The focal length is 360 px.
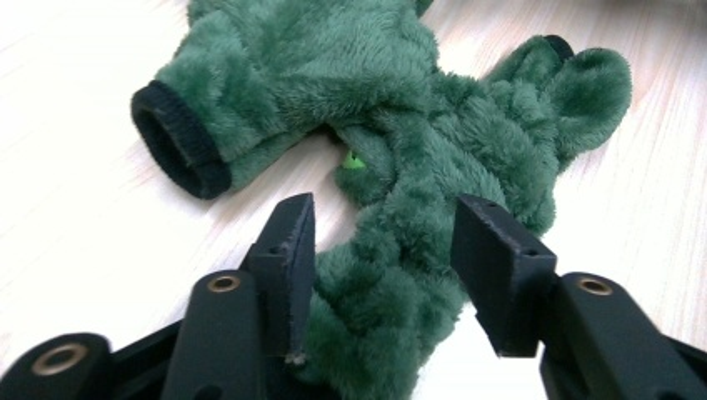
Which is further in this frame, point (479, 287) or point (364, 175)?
point (364, 175)

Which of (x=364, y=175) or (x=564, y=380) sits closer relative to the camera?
(x=564, y=380)

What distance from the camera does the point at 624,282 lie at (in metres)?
0.166

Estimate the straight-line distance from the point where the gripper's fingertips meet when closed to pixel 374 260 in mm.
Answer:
26

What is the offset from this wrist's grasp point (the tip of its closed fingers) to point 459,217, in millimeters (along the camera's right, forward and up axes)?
(18, -15, 2)

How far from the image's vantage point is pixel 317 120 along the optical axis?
154mm

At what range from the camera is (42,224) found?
0.484 feet

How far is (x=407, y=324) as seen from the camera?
0.124m

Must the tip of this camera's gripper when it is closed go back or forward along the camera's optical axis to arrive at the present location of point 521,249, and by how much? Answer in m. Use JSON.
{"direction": "back", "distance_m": 0.040}

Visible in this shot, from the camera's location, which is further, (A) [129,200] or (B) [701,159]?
(B) [701,159]

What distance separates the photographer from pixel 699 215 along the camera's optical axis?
0.610 feet

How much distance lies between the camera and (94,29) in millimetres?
191

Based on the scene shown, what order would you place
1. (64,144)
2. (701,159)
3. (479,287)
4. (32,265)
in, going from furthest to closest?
(701,159), (64,144), (32,265), (479,287)

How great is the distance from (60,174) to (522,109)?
0.674ft

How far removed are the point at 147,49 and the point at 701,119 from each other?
32.0 cm

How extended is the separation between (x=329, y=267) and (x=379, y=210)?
0.098ft

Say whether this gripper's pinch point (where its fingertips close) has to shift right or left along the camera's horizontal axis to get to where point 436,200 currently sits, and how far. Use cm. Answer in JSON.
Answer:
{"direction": "right", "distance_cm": 2.1}

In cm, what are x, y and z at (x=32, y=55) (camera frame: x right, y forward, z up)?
(-16.1, 18.0, 7.2)

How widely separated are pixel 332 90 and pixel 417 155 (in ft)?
0.140

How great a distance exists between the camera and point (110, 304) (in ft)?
0.453

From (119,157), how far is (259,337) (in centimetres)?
14.6

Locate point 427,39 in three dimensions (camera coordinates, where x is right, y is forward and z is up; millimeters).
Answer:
(34, 159, 71)

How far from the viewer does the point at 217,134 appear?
13.6cm

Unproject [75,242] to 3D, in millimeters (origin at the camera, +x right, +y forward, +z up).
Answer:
(-112, 146, -18)

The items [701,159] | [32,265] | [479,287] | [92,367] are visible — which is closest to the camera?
[92,367]

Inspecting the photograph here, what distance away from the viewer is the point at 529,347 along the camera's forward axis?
0.248 feet
